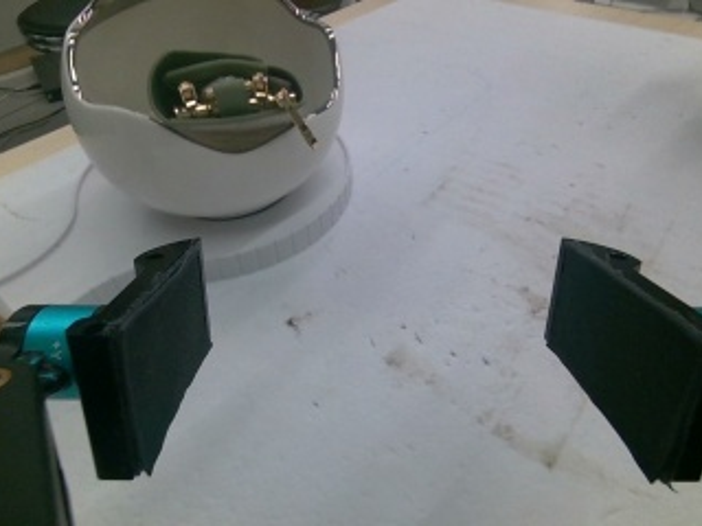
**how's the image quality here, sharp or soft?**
A bit soft and grainy

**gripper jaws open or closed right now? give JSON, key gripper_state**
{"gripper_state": "open"}

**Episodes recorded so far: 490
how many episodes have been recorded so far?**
490 episodes

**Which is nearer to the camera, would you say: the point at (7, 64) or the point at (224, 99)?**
The point at (224, 99)

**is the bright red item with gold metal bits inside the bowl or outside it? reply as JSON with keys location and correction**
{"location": "inside the bowl", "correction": "the item is green, not red"}

